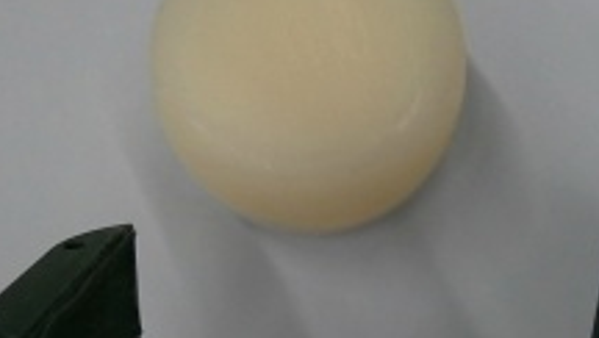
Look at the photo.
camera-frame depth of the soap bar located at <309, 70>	114 mm
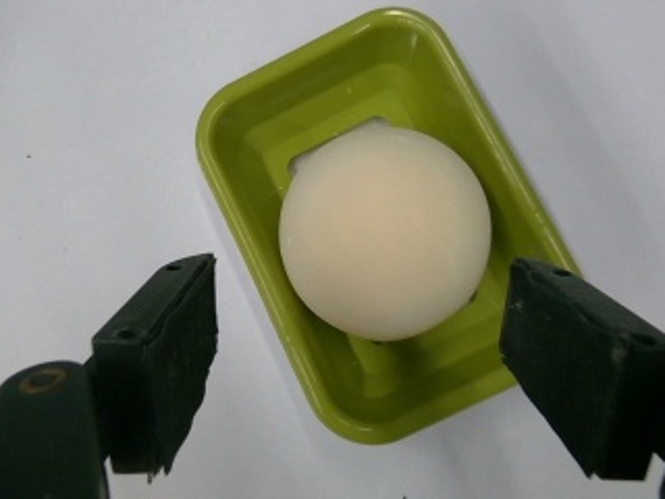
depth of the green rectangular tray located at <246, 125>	165 mm
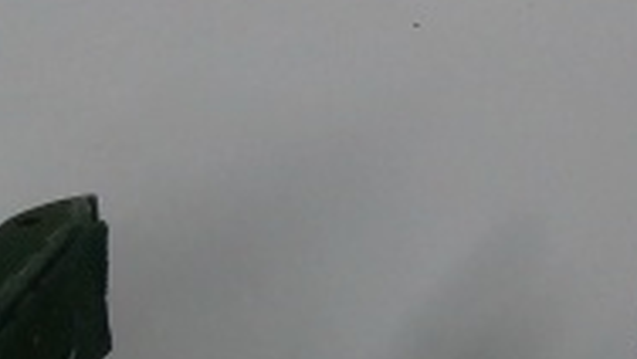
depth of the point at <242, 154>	173 mm
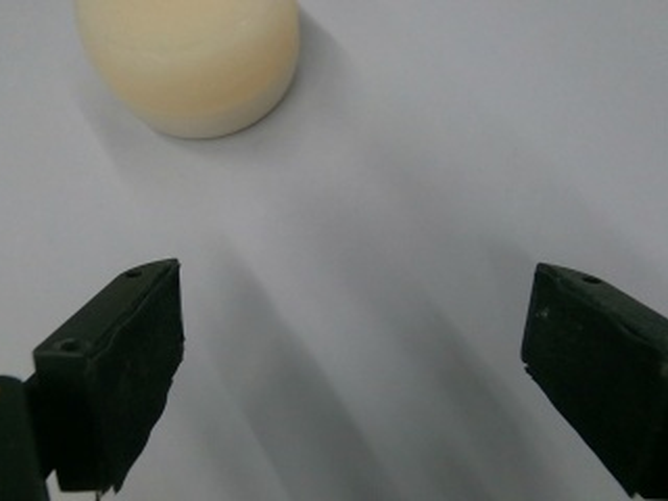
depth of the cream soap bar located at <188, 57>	119 mm
